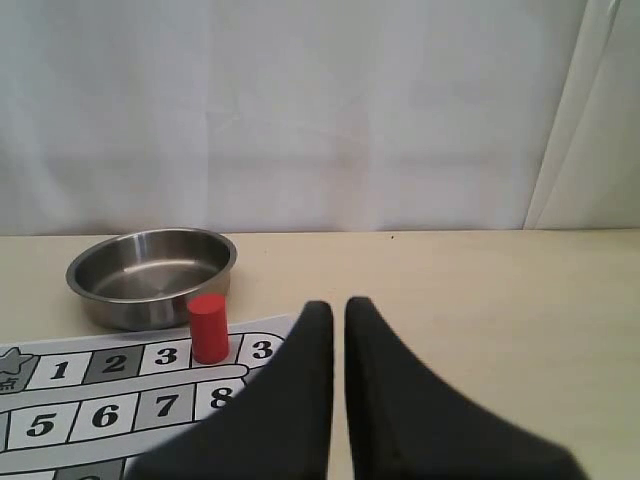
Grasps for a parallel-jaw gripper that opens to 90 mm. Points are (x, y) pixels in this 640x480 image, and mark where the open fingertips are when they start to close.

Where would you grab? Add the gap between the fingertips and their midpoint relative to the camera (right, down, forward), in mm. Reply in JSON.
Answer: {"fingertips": [[178, 336], [239, 327]], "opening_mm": 55, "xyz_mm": [-102, 104, 461]}

